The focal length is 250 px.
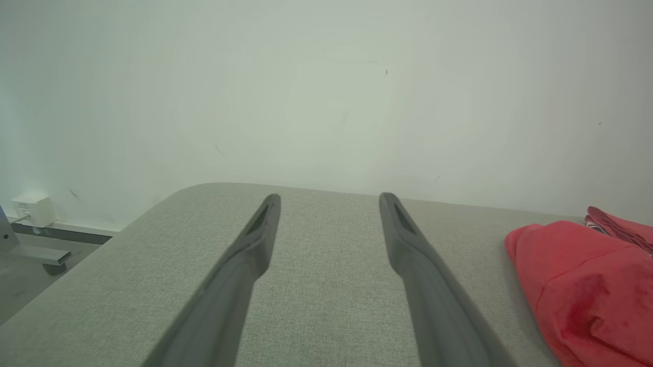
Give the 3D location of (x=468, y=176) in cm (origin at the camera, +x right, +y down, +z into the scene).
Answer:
(37.8, -4.7, 65.3)

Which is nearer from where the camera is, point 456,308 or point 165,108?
point 456,308

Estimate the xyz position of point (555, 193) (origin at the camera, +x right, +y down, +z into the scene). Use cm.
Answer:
(64.0, -0.1, 66.4)

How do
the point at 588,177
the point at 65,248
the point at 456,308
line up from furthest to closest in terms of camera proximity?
the point at 65,248, the point at 588,177, the point at 456,308

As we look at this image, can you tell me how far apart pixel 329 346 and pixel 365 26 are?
1.970 feet

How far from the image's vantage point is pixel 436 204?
1.618ft

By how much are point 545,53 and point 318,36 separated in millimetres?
521

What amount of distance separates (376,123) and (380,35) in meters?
0.190

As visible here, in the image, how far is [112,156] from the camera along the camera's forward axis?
66.6cm

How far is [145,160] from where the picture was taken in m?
0.666

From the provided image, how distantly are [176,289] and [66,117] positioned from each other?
726 millimetres

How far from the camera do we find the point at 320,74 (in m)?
0.571

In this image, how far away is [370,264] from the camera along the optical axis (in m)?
0.305

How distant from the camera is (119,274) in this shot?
0.275 m

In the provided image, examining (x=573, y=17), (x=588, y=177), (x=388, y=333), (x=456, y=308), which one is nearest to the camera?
(x=456, y=308)

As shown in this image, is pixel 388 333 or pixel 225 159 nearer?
pixel 388 333

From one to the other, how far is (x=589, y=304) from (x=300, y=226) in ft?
1.067

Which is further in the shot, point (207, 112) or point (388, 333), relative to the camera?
point (207, 112)

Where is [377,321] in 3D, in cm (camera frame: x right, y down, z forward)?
(5.0, 12.5, 23.9)

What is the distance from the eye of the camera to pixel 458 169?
2.127 feet

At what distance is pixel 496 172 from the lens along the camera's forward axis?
647 mm

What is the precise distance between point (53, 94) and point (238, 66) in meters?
0.517

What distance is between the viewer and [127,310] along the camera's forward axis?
0.234 metres
